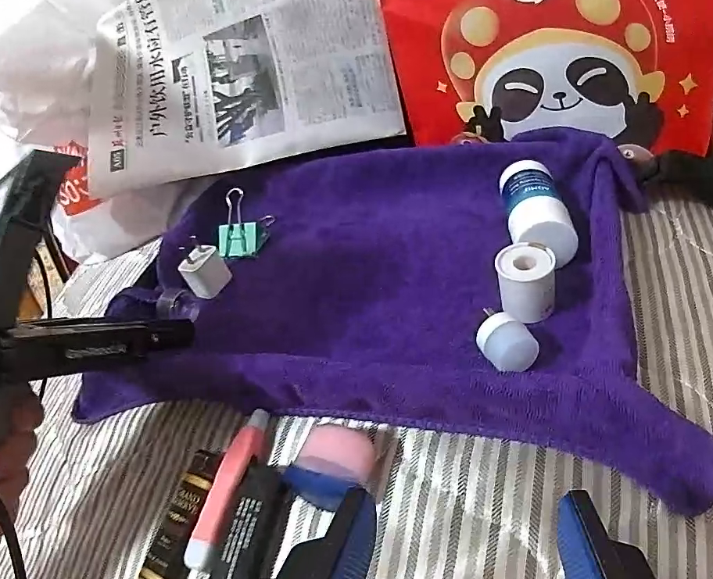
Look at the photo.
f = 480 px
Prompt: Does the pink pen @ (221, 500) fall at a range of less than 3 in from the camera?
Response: no

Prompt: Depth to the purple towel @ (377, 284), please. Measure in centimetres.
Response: roughly 29.3 cm

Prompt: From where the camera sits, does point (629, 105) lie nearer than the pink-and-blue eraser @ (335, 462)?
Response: no

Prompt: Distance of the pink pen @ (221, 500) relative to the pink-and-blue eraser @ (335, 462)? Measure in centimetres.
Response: roughly 6.3 cm

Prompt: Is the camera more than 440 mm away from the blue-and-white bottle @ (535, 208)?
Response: no

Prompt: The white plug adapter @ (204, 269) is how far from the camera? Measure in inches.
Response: roughly 13.3 in

